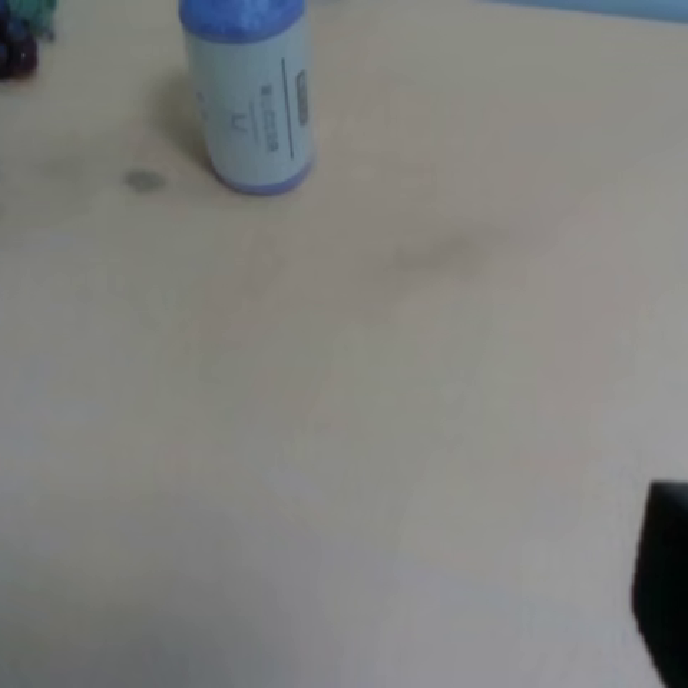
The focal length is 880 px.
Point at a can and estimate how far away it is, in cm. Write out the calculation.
Pixel: (247, 115)
Edges: (194, 99), (309, 92)
Span in pixels = √((309 − 194)² + (99 − 92)²) = 115 px
Physical span ≈ 6.0 cm
Depth = focal length × physical span ÷ span in pixels = 880 × 6.0 ÷ 115 = 45.9 cm
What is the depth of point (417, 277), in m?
0.47
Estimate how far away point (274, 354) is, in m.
0.44
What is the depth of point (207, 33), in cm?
42.1
